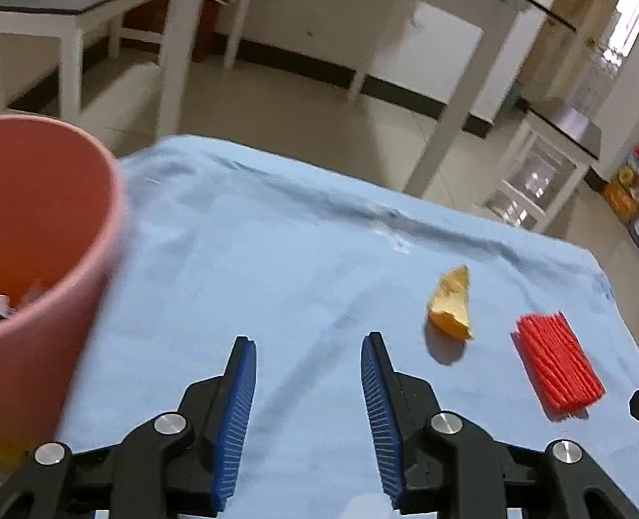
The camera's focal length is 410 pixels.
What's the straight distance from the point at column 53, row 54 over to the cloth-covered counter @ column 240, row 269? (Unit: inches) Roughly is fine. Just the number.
52
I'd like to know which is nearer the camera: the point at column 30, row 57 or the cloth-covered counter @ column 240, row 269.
cloth-covered counter @ column 240, row 269
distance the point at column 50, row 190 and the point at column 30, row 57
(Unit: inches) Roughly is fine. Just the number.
42
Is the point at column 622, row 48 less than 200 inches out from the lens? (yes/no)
Yes
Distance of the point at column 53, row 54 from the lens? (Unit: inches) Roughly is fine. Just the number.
41
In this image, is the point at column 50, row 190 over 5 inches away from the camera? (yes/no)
Yes
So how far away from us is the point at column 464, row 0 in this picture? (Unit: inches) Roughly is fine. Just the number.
24
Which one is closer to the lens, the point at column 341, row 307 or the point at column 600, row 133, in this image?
point at column 341, row 307
